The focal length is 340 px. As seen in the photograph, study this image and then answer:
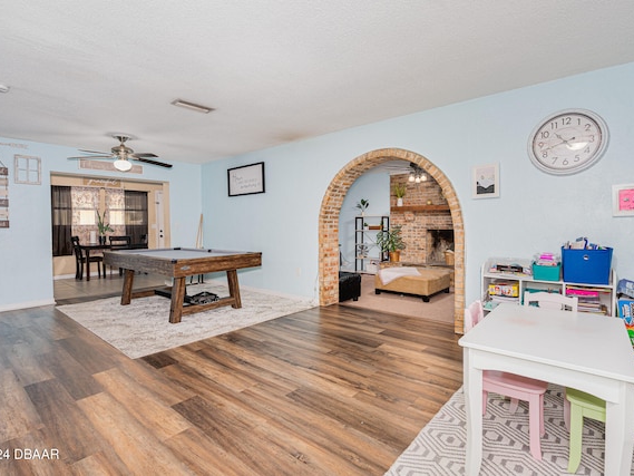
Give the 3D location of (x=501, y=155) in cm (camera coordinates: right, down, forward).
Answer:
(184, -82, 330)

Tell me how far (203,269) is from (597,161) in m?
4.09

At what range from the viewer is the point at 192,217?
7.04 m

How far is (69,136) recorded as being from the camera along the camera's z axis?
15.6ft

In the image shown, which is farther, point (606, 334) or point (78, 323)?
point (78, 323)

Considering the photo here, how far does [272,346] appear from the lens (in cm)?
333

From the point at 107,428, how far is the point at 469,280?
10.9 feet

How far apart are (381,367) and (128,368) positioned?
2.11 meters

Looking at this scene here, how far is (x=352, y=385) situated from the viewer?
252 centimetres

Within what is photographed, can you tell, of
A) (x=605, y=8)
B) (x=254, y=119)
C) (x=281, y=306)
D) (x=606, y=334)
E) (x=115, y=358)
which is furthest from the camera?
(x=281, y=306)

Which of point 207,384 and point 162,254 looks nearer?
point 207,384

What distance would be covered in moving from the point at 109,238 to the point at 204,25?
6921 millimetres

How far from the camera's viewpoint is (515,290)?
9.93 ft

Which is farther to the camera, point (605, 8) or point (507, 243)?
point (507, 243)

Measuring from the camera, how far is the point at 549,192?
3.04 meters

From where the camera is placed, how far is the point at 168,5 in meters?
1.95

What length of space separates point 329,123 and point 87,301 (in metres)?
4.59

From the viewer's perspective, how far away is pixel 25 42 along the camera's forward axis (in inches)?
92.7

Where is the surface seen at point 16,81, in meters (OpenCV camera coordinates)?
(-2.60, -1.35, 2.98)

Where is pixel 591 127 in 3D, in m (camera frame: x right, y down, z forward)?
(2.35, -0.94, 2.81)

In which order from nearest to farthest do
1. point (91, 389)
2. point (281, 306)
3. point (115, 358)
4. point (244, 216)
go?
point (91, 389) < point (115, 358) < point (281, 306) < point (244, 216)

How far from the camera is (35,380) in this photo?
2645 mm

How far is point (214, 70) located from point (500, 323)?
2.79 meters
